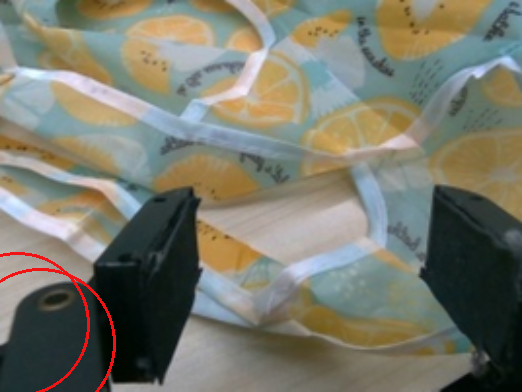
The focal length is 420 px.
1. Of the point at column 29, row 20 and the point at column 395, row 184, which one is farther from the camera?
the point at column 29, row 20
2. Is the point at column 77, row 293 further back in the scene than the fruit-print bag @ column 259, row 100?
nope
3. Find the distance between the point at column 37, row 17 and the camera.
approx. 7.9 in
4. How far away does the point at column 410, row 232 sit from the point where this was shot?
approx. 5.8 in
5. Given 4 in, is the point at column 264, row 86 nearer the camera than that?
nope
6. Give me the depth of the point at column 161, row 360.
approx. 3.0 in
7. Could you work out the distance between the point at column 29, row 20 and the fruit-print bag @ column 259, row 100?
approx. 4.6 in
